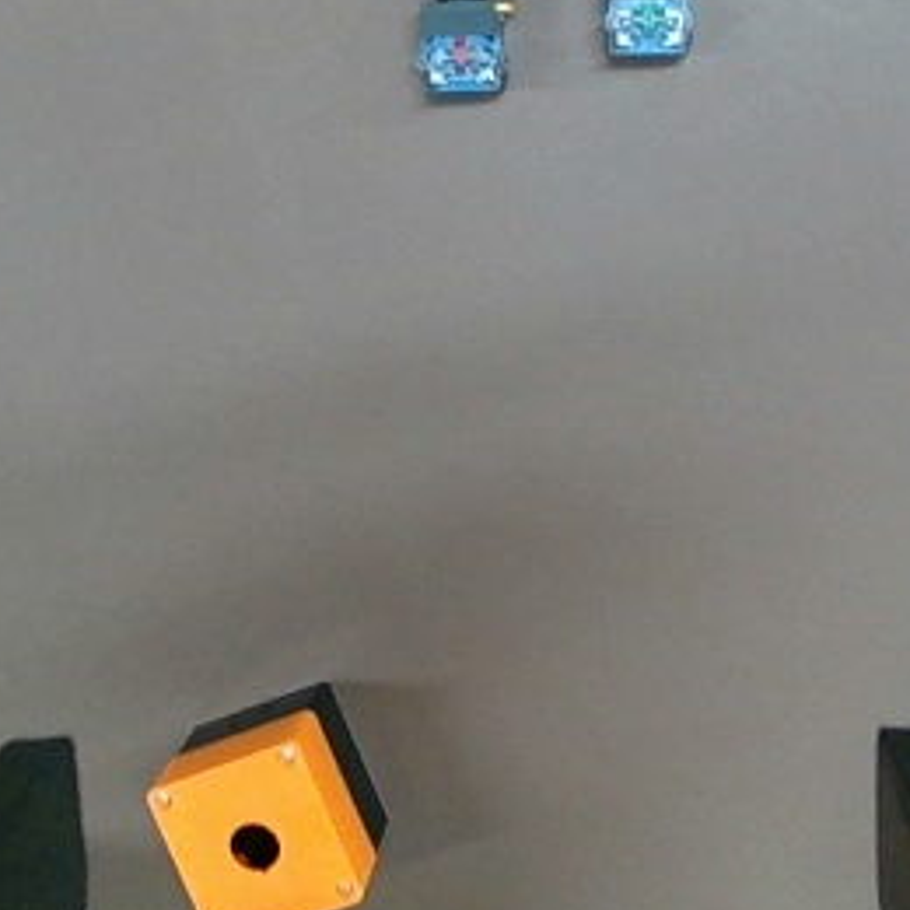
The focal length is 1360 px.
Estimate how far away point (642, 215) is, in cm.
59.9
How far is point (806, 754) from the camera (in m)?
0.621
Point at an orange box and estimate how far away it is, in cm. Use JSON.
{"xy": [267, 810], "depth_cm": 57.3}
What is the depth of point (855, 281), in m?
0.597
